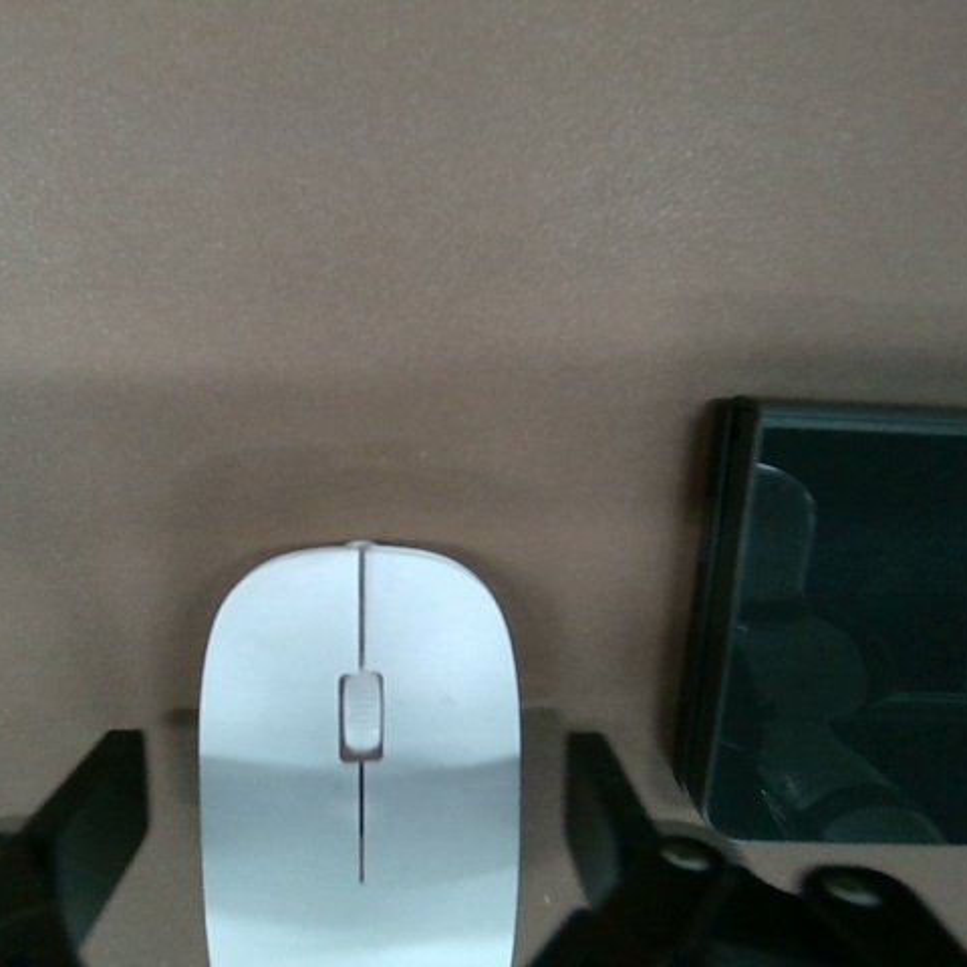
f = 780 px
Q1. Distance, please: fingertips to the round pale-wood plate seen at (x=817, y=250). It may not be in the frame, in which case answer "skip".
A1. skip

Q2. Where in the image can you see a mouse? It may not be in the frame, in which case answer "skip".
A2. (x=359, y=778)

